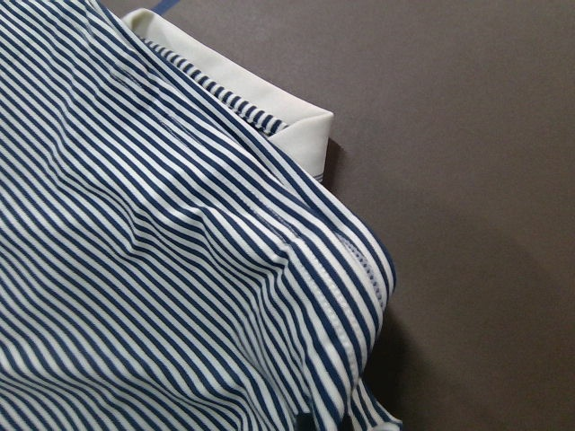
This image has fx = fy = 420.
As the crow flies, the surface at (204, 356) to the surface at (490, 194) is 17.3 cm.
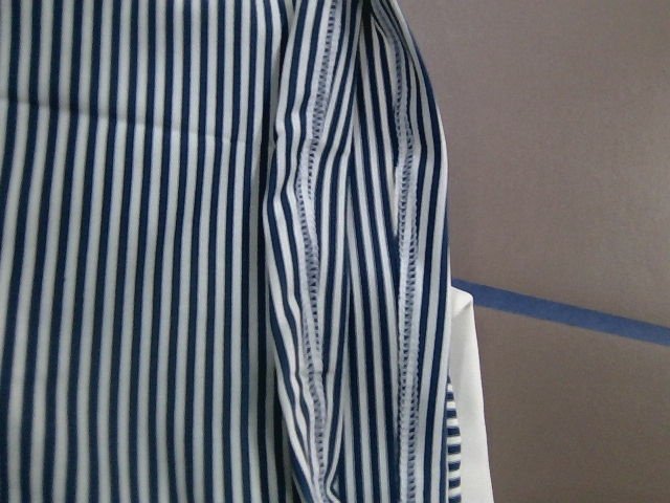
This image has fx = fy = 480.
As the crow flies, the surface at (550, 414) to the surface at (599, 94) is 17.7 cm.
